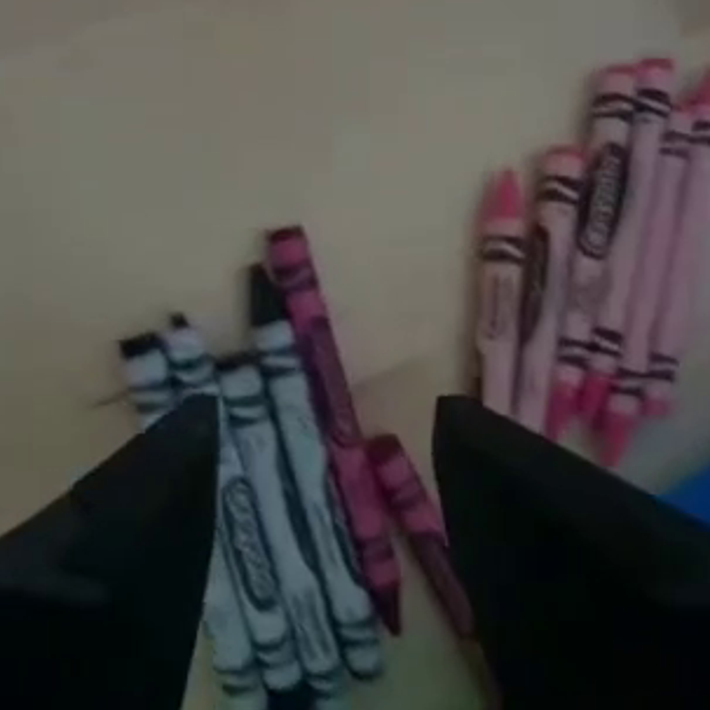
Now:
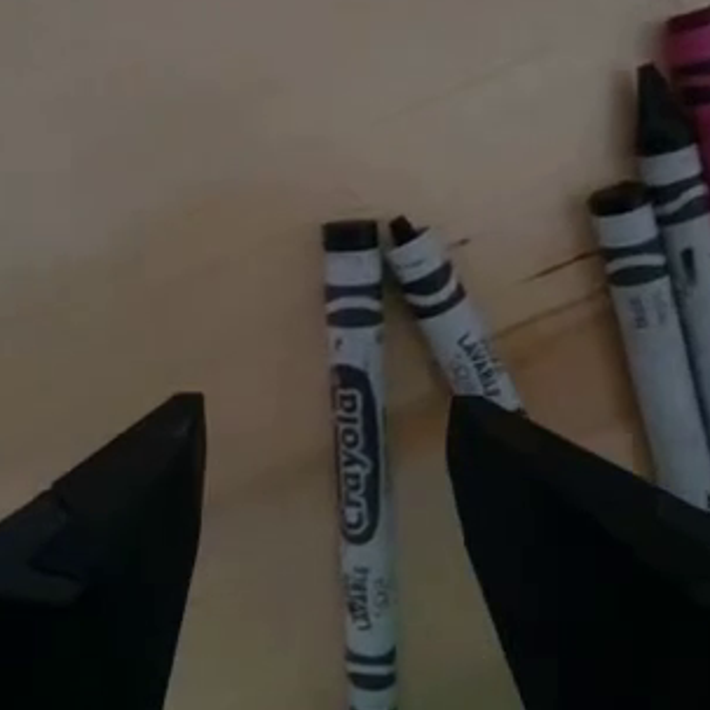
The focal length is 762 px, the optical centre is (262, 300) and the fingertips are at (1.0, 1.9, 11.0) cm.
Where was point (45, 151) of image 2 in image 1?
out of view
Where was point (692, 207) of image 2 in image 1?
[288, 368]
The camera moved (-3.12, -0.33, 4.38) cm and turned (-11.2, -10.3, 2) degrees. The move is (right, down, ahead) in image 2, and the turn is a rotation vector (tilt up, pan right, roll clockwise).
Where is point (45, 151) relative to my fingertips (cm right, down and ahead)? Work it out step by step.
Same point in image 1: out of view, so can't triangulate
Depth ≈ 11.2 cm
Right of the camera = (x − centre x) × depth ÷ focal length = (45 − 262) × 11.2 ÷ 762 = -3.2 cm
Down from the camera = (y − centre y) × depth ÷ focal length = (151 − 300) × 11.2 ÷ 762 = -2.2 cm
Offset = (right, down, depth) − fingertips = (-3.2, -2.2, 11.2) − (1.0, 1.9, 11.0) = (-4.2, -4.1, 0.2) cm
Between the fingers? no
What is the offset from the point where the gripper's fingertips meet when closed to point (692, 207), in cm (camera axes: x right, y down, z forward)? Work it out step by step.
Same point in image 1: (288, 368)
Lens distortion: small
Without the rotation = (288, 368) rotated by (11.2, 10.3, -2) degrees = (428, 215)
Parallax in x = 428 − 692 = -264 px
Pixels from centre = 428 − 262 = 166 px
Depth = (focal length × move right − pixels from centre × move ahead) ÷ parallax = (762 × (-3.12) − 166 × 4.38) ÷ (-264) = (-2377.44 − 727.08) ÷ (-264) = -3104.52 ÷ (-264) = 11.8 cm
Right of the camera = (x − centre x) × depth ÷ focal length = (692 − 262) × 11.8 ÷ 762 = 6.7 cm
Down from the camera = (y − centre y) × depth ÷ focal length = (207 − 300) × 11.8 ÷ 762 = -1.4 cm
Offset = (right, down, depth) − fingertips = (6.7, -1.4, 11.8) − (1.0, 1.9, 11.0) = (5.7, -3.3, 0.8) cm
Between the fingers? no
